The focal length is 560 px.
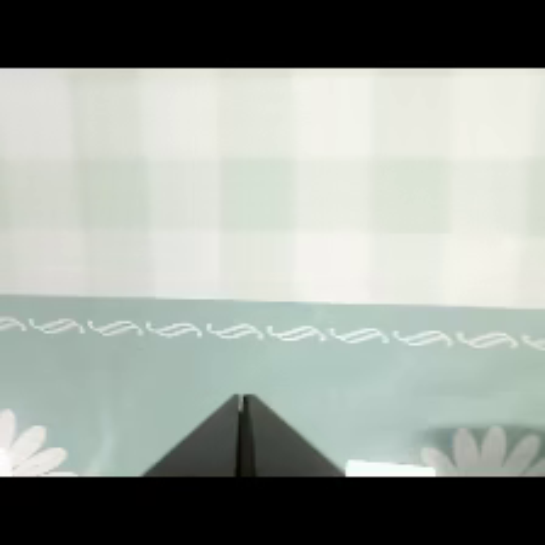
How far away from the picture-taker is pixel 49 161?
1.058ft

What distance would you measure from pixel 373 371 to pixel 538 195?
0.439 feet

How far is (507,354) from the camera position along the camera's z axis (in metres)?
0.330

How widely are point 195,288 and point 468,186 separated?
164 millimetres

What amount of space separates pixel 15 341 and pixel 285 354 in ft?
0.561

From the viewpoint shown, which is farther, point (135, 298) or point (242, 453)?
point (135, 298)

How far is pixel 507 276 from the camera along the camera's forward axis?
1.042ft

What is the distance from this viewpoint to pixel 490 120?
0.980 feet

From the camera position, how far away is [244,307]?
33.7 centimetres

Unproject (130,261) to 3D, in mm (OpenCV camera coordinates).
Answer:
(-64, -25, 334)

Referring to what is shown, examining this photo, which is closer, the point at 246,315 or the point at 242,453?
the point at 242,453

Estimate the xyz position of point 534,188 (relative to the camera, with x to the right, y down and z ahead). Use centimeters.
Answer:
(16.2, -6.2, 30.6)

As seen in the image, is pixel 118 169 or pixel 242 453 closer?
pixel 242 453

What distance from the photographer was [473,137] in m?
0.300

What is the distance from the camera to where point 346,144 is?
30.7 cm

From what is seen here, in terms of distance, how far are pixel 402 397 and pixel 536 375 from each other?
0.257 ft

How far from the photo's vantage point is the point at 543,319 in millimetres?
322

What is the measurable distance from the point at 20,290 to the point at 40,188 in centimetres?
6.5

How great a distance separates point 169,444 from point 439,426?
0.172 meters

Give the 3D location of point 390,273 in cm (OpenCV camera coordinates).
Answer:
(8.9, -1.7, 32.3)

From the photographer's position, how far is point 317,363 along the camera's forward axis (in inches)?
13.47
